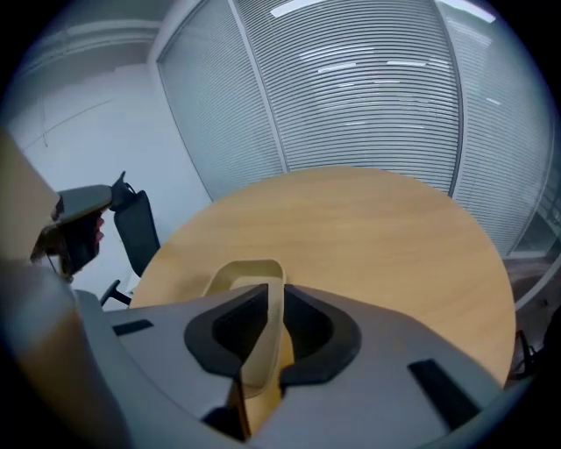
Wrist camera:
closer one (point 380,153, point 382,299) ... point 382,299
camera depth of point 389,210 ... 27.0 centimetres
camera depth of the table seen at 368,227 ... 25.0 centimetres
